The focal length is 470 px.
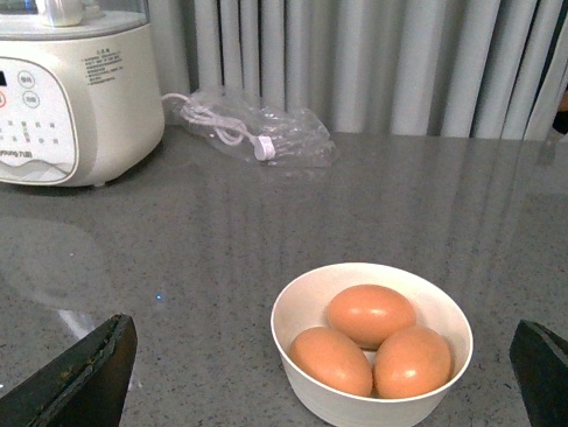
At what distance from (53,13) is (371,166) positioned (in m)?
0.396

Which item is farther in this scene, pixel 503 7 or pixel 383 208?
pixel 503 7

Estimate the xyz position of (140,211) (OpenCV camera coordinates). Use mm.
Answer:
(-152, -2, 492)

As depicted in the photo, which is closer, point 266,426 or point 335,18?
point 266,426

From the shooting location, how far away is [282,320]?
290 mm

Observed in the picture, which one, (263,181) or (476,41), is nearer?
(263,181)

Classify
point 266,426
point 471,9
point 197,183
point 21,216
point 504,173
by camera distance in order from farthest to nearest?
1. point 471,9
2. point 504,173
3. point 197,183
4. point 21,216
5. point 266,426

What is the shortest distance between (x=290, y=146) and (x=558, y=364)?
0.536 meters

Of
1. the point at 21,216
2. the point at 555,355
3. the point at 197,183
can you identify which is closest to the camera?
the point at 555,355

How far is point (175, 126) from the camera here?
0.741 metres

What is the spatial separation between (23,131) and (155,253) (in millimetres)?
195

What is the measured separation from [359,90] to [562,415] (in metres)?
0.650

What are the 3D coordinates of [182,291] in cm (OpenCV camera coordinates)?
(-8.2, 6.3, 37.3)

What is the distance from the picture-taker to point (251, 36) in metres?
0.656

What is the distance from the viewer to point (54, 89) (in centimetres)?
44.4

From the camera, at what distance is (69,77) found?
0.447m

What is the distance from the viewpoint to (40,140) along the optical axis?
1.541 ft

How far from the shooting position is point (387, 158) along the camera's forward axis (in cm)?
63.6

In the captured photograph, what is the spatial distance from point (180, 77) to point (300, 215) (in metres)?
0.342

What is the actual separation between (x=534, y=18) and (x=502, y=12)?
0.144 feet

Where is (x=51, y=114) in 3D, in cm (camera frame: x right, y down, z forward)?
(-22.9, -9.7, 45.6)

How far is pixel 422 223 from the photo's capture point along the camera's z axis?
0.478 meters

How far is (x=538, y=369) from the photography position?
0.091 meters
